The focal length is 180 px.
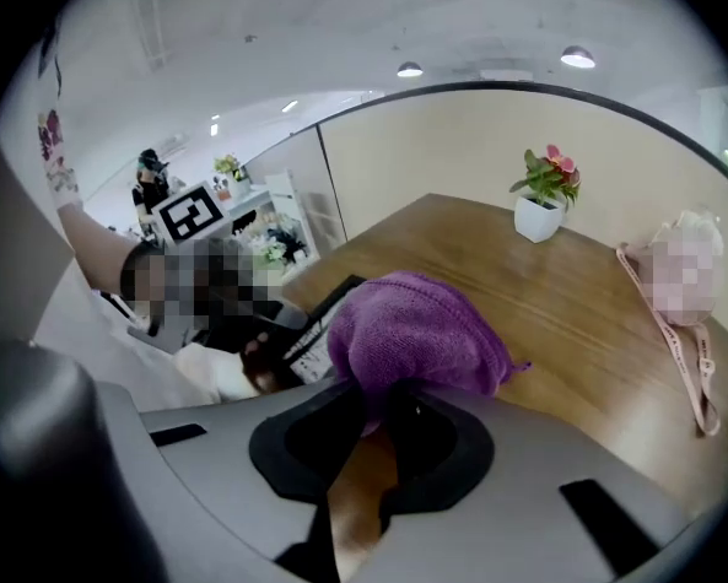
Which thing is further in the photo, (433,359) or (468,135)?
(468,135)

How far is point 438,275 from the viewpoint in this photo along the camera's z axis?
236 millimetres

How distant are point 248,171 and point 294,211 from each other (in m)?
1.627

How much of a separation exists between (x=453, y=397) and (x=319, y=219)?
1151 mm

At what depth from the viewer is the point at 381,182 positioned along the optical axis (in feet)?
1.856

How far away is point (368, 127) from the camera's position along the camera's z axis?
45.2 centimetres

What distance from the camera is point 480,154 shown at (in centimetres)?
30.1

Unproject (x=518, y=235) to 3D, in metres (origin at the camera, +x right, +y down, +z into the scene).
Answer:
(0.275, -0.100, 0.259)

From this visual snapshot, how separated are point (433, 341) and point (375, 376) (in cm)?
3.6

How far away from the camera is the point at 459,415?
6.0cm

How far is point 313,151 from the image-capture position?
71.6 cm

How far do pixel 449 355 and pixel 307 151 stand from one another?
1.021 meters

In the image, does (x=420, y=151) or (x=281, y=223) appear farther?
(x=281, y=223)

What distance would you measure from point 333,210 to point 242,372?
0.872 metres

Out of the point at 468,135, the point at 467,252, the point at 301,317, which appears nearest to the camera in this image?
the point at 301,317

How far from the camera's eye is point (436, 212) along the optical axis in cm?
36.4

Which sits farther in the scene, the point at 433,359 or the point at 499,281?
the point at 499,281

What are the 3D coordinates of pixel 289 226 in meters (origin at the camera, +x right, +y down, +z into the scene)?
(-0.383, -0.328, 0.879)

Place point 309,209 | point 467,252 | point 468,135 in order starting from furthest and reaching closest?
point 309,209 > point 468,135 > point 467,252

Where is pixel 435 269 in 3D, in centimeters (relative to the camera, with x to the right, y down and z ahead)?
(9.9, -3.1, 24.5)

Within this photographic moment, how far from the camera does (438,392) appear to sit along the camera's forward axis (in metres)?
0.079

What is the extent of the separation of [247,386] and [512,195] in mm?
566

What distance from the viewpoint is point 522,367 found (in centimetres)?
13.1
